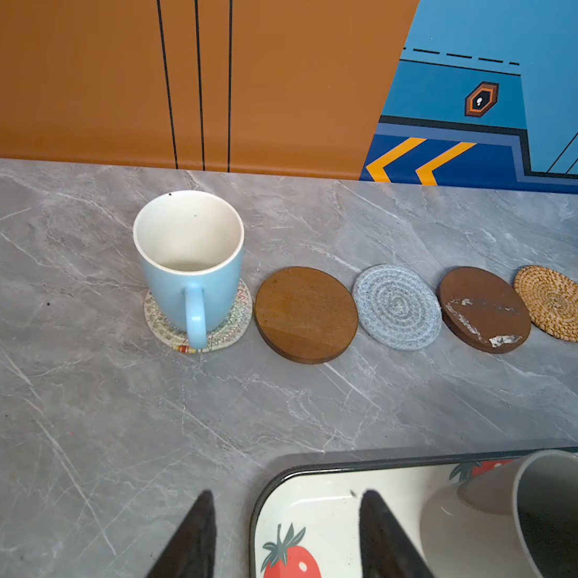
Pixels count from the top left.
<question>Work out how the tool tip must move in its own frame to touch the light blue cup @ 187,227.</question>
<answer>8.5 cm to the left, 0.9 cm up, 24.7 cm forward</answer>
<question>How far ahead of your fingertips is the brown wooden disc @ 307,312, counting only the way the gripper faces?</question>
<answer>26.8 cm</answer>
<question>Please estimate the fingertips' distance from the grey woven round @ 394,299.</question>
<answer>33.8 cm</answer>
